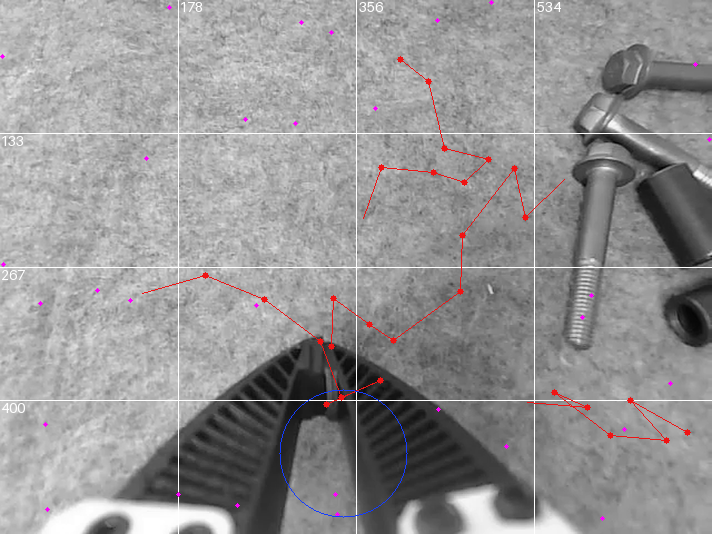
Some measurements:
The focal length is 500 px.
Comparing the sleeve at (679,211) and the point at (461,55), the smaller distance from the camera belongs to the sleeve at (679,211).
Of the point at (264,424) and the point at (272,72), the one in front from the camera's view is the point at (264,424).
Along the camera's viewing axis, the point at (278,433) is 9.4cm out.
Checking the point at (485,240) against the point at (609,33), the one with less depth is the point at (485,240).
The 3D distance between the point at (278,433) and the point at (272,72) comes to 16.2cm.
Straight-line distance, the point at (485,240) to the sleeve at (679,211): 6.6cm.
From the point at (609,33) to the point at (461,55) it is 6.9cm.
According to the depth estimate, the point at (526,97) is 20.9cm from the camera.
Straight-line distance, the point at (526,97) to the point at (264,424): 17.4cm.
